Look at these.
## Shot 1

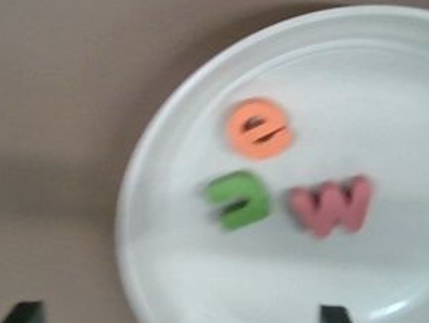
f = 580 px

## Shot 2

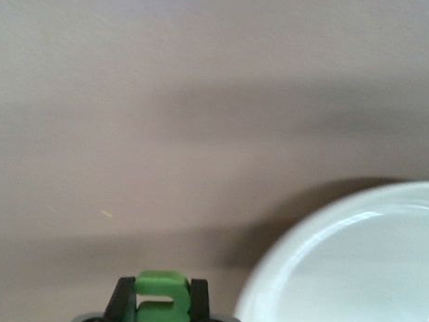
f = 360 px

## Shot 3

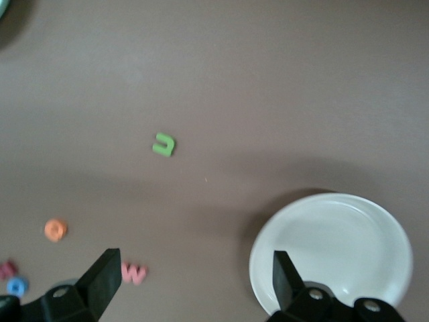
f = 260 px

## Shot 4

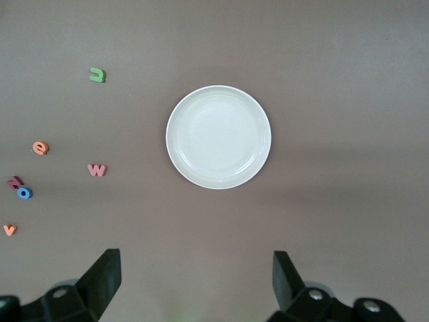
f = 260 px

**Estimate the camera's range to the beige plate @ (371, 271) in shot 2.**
roughly 22.6 cm

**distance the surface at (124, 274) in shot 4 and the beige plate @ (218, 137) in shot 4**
roughly 38.9 cm

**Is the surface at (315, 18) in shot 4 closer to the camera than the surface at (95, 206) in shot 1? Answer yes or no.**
no

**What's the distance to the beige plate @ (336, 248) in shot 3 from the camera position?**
roughly 33.8 cm

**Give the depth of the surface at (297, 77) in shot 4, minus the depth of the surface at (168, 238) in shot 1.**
21.7 cm

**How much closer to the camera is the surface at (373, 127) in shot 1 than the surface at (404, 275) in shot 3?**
7.8 cm

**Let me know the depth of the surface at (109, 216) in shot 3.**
roughly 34.9 cm

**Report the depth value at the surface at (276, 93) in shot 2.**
roughly 20.0 cm

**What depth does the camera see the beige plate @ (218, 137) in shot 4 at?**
roughly 50.9 cm

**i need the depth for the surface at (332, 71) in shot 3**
roughly 30.3 cm

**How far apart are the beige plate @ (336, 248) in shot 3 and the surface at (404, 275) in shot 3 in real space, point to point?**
roughly 8.6 cm

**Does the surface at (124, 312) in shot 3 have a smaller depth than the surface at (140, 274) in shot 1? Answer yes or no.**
no

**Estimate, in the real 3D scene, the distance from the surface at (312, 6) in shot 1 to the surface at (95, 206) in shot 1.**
roughly 13.2 cm

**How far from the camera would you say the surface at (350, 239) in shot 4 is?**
roughly 55.8 cm

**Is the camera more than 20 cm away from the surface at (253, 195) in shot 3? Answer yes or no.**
yes

